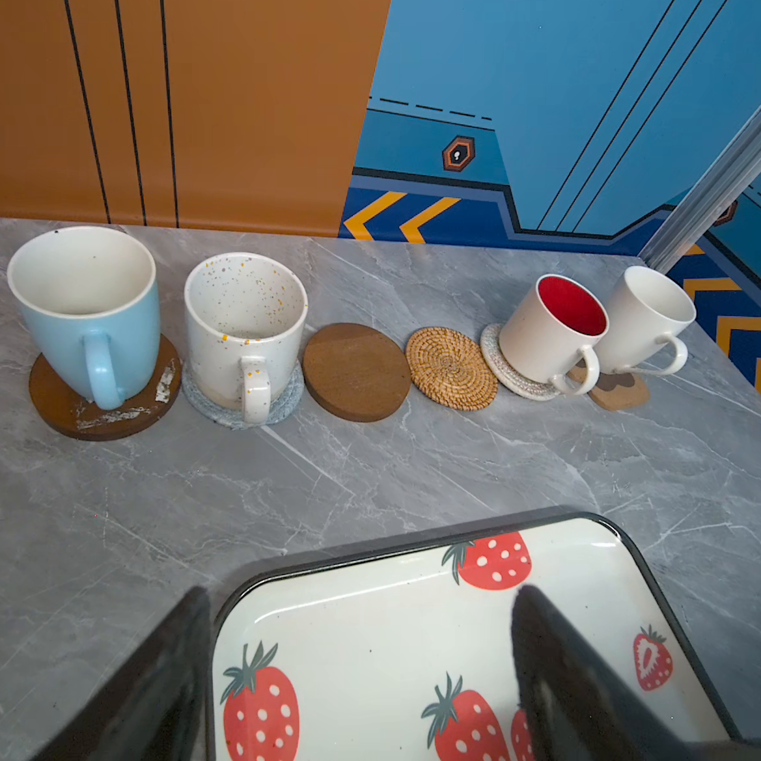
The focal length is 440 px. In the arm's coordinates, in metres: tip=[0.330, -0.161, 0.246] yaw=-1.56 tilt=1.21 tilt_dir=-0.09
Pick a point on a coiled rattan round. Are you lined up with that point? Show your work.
Coiled rattan round: at (452, 368)
Spot straight below the gripper: (256, 724)
Gap right in the image ≈ 0.164 m
Gap up in the image ≈ 0.286 m
Image right, in the arm's axes = (cos(yaw), sin(yaw)) = (cos(-1.56), sin(-1.56)) = (0.011, -1.000)
Image up, in the arm's axes = (-sin(yaw), cos(yaw)) = (1.000, 0.011)
Move = gap right × image right + gap up × image up = 0.164 × (0.011, -1.000) + 0.286 × (1.000, 0.011) = (0.288, -0.161) m
Goal = tip + move = (0.330, -0.161) + (0.288, -0.161) = (0.618, -0.322) m
Length of the move = √(0.288² + (-0.161)²) = 0.330 m
Lined up (within 0.02 m)? 0.330 ≥ 0.02, so no
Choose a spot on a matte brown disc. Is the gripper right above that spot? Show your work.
Matte brown disc: at (355, 372)
Spot straight below the gripper: (256, 724)
Gap right in the image ≈ 0.056 m
Gap up in the image ≈ 0.255 m
Image right, in the arm's axes = (cos(yaw), sin(yaw)) = (cos(-1.56), sin(-1.56)) = (0.011, -1.000)
Image up, in the arm's axes = (-sin(yaw), cos(yaw)) = (1.000, 0.011)
Move = gap right × image right + gap up × image up = 0.056 × (0.011, -1.000) + 0.255 × (1.000, 0.011) = (0.256, -0.053) m
Goal = tip + move = (0.330, -0.161) + (0.256, -0.053) = (0.586, -0.214) m
Length of the move = √(0.256² + (-0.053)²) = 0.261 m
Lined up (within 0.02 m)? 0.261 ≥ 0.02, so no
